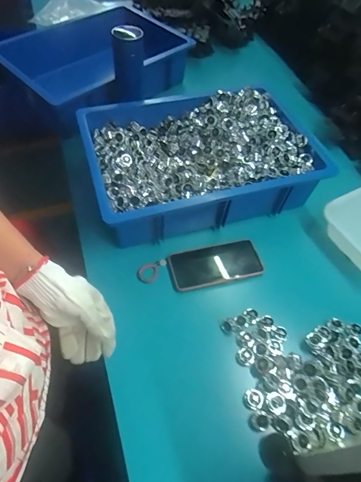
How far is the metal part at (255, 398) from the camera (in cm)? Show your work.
Opposite edges: (253, 388), (253, 410)
True span across the view ~ 3.3 cm
Span in pixels = 410 - 388 = 22 px
Focal length ~ 330 px
Distance from the camera = focal length * true span / span in pixels = 330 * 3.3 / 22 = 49.5 cm
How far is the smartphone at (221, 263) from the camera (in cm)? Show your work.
Opposite edges: (170, 275), (258, 256)
True span across the view ~ 16.8 cm
Span in pixels = sqrt((258 - 170)**2 + (275 - 256)**2) = 90 px
Distance from the camera = focal length * true span / span in pixels = 330 * 16.8 / 90 = 61.6 cm
